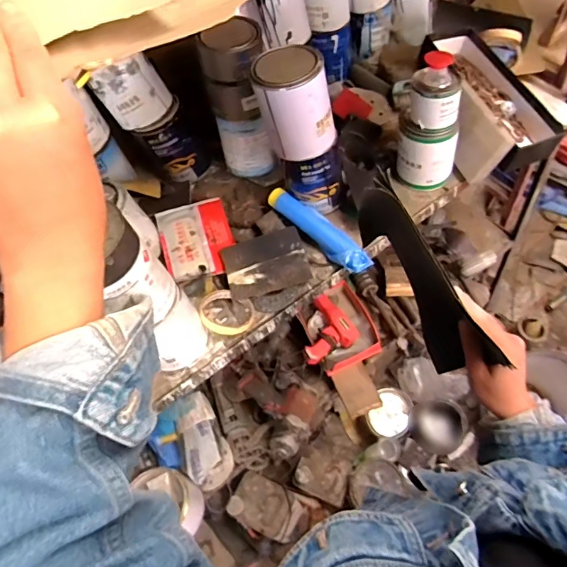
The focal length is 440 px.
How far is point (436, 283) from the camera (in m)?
0.473
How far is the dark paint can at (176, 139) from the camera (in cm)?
86.2
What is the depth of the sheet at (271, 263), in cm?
76.5
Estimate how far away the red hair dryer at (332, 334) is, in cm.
110.6
